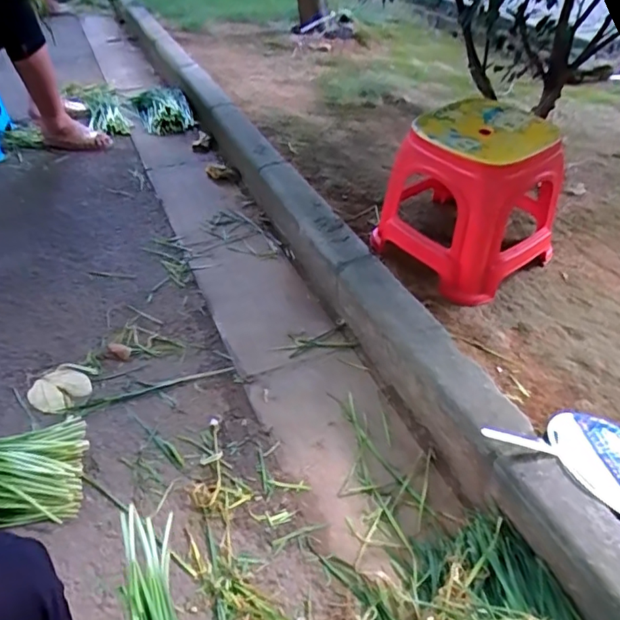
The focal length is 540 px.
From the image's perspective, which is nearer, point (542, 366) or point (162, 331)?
point (542, 366)

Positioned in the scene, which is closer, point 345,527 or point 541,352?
point 345,527

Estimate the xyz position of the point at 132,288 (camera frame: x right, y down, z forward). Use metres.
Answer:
(-0.409, -0.051, 1.248)

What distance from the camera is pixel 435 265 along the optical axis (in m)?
1.139

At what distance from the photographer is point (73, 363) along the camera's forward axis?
1.057m

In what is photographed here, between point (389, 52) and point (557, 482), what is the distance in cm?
222.5

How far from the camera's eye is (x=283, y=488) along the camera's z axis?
0.862 meters

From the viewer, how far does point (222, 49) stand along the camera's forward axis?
2.057 m

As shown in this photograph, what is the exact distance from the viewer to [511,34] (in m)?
1.085

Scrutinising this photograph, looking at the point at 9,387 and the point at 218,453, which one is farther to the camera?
the point at 9,387

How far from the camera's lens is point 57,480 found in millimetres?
822

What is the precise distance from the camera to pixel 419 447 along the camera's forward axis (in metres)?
0.920

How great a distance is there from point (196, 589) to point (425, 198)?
99.5cm

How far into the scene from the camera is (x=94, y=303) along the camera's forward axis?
122.1cm

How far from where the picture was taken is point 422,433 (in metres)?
0.937

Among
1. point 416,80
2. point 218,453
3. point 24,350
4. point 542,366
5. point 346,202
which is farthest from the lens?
point 416,80

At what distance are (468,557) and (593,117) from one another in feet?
5.649

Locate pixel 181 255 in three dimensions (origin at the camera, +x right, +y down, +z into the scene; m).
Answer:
(-0.314, -0.133, 1.319)

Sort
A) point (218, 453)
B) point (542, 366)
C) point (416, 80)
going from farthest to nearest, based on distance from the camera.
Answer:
point (416, 80) > point (542, 366) > point (218, 453)

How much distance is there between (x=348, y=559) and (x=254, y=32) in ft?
6.593

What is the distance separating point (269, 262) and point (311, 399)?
43.5 centimetres

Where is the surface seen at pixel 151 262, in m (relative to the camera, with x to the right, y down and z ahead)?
(-0.384, -0.116, 1.313)

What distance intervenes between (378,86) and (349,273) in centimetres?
117.1
